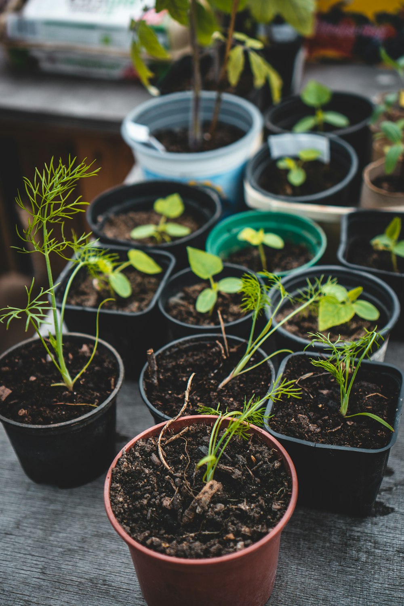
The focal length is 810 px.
Prompt: To grasp the rim of plastic pot near (x=203, y=560), what opening width is needed?
A) 26.0 centimeters
B) 10.6 centimeters
C) 6.7 centimeters
D) 16.6 centimeters
Response: B)

Prompt: To pick up the young green sprout near (x=347, y=366), how wide is it across?
A) 11.0 centimeters
B) 5.0 centimeters
Response: B)

Prompt: How far away from the viewer does the feathery dill foliage near (x=240, y=422) sit?
A) 90.4 centimeters
B) 24.8 centimeters
C) 47.3 centimeters
Response: C)

Prompt: What is the length of the black plastic pot near (x=145, y=201) at its widest or tallest, whichever is longer?
A) 12.1 centimeters
B) 36.8 centimeters
C) 17.5 centimeters
D) 25.4 centimeters
Response: A)

Prompt: Need the teal plastic pot near (x=272, y=225)'s length.
A) 10.0 centimeters
B) 18.2 centimeters
C) 3.0 centimeters
D) 5.5 centimeters
Response: A)

